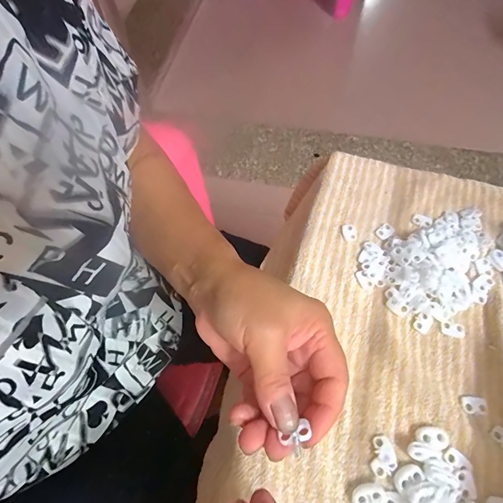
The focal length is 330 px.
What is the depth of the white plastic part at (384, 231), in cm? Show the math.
Edge pixels: (391, 225), (378, 238)
Real span ≈ 1.7 cm
Span in the image = √((391 − 378)² + (238 − 225)²) = 18 px
Distance from the camera = focal length × real span ÷ span in the image = 330 × 1.7 ÷ 18 = 31.2 cm
